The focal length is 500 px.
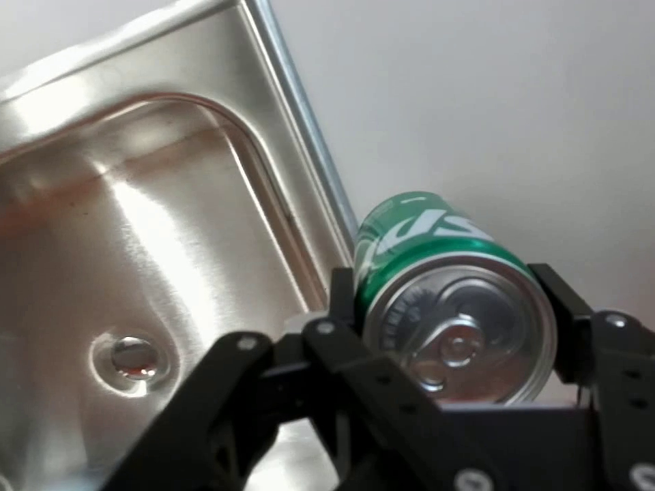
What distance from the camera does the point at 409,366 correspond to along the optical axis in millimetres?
149

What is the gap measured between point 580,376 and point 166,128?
9.41 inches

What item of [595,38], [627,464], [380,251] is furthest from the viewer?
[595,38]

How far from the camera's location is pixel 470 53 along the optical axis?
0.818 ft

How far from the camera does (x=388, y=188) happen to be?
0.273 metres

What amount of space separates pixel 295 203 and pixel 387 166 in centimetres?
5.4

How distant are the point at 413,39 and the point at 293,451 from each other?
262 mm

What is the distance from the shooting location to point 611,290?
289mm

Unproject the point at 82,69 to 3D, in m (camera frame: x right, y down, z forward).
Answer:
(-0.122, -0.088, 0.256)

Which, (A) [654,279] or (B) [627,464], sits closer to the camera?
(B) [627,464]

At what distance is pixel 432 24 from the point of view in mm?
246

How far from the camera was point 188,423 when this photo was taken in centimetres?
9.3

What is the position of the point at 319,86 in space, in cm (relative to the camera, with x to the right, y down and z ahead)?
(-0.4, -8.2, 25.8)

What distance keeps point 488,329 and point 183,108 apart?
202 mm

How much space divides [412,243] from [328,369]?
60mm

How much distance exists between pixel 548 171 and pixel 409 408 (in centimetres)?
21.8

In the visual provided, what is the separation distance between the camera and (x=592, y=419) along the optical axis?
0.091 meters

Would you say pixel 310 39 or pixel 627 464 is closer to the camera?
pixel 627 464

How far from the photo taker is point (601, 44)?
24.5 centimetres

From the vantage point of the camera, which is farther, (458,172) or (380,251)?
(458,172)

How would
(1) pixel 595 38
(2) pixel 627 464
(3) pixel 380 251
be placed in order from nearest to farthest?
(2) pixel 627 464, (3) pixel 380 251, (1) pixel 595 38

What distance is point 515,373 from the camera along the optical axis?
0.494 feet

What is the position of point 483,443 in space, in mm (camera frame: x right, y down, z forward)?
(27, 35, 87)
